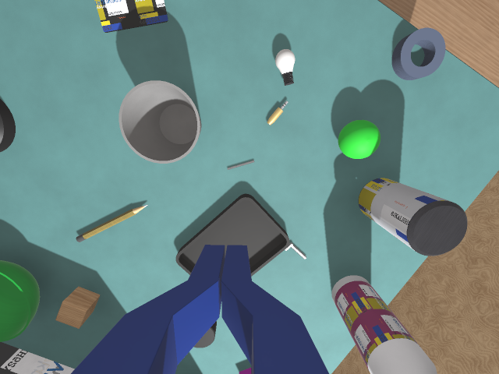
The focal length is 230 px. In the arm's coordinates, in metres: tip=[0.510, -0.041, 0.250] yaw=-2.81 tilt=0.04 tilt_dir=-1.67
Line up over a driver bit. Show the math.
Driver bit: pixel (241, 164)
Spot straight below the gripper: (238, 170)
Error right in the image: about 0.005 m
Error up in the image: about 0.010 m
Image right, in the arm's axes = (cos(yaw), sin(yaw)) = (cos(-2.81), sin(-2.81)) = (-0.946, -0.326)
Image up, in the arm's axes = (-sin(yaw), cos(yaw)) = (0.326, -0.946)
Move = error right * image right + error up * image up = 0.005 * (-0.946, -0.326) + 0.010 * (0.326, -0.946) = (-0.001, -0.011) m
Target = tip + move = (0.510, -0.041) + (-0.001, -0.011) = (0.509, -0.052) m
Length of the move = sqrt((-0.001)^2 + (-0.011)^2) = 0.011 m
Lined up before the move (within 0.02 m)? 0.011 < 0.02, so yes
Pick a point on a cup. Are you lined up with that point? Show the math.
Cup: pixel (159, 121)
Spot straight below the gripper: (238, 170)
Error right in the image: about -0.112 m
Error up in the image: about 0.069 m
Image right, in the arm's axes = (cos(yaw), sin(yaw)) = (cos(-2.81), sin(-2.81)) = (-0.946, -0.326)
Image up, in the arm's axes = (-sin(yaw), cos(yaw)) = (0.326, -0.946)
Move = error right * image right + error up * image up = -0.112 * (-0.946, -0.326) + 0.069 * (0.326, -0.946) = (0.128, -0.029) m
Target = tip + move = (0.510, -0.041) + (0.128, -0.029) = (0.638, -0.070) m
Length of the move = sqrt(0.128^2 + (-0.029)^2) = 0.131 m
Lined up (within 0.02 m)? 0.131 >= 0.02, so no
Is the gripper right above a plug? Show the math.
Plug: pixel (276, 114)
Spot straight below the gripper: (238, 170)
Error right in the image: about 0.053 m
Error up in the image: about 0.083 m
Image right, in the arm's axes = (cos(yaw), sin(yaw)) = (cos(-2.81), sin(-2.81)) = (-0.946, -0.326)
Image up, in the arm's axes = (-sin(yaw), cos(yaw)) = (0.326, -0.946)
Move = error right * image right + error up * image up = 0.053 * (-0.946, -0.326) + 0.083 * (0.326, -0.946) = (-0.023, -0.096) m
Target = tip + move = (0.510, -0.041) + (-0.023, -0.096) = (0.487, -0.137) m
Length of the move = sqrt((-0.023)^2 + (-0.096)^2) = 0.099 m
Lined up (within 0.02 m)? 0.099 >= 0.02, so no
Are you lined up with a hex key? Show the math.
Hex key: pixel (296, 250)
Spot straight below the gripper: (238, 170)
Error right in the image: about 0.098 m
Error up in the image: about -0.131 m
Image right, in the arm's axes = (cos(yaw), sin(yaw)) = (cos(-2.81), sin(-2.81)) = (-0.946, -0.326)
Image up, in the arm's axes = (-sin(yaw), cos(yaw)) = (0.326, -0.946)
Move = error right * image right + error up * image up = 0.098 * (-0.946, -0.326) + (-0.131) * (0.326, -0.946) = (-0.135, 0.092) m
Target = tip + move = (0.510, -0.041) + (-0.135, 0.092) = (0.375, 0.051) m
Length of the move = sqrt((-0.135)^2 + 0.092^2) = 0.163 m
Lined up (within 0.02 m)? 0.163 >= 0.02, so no
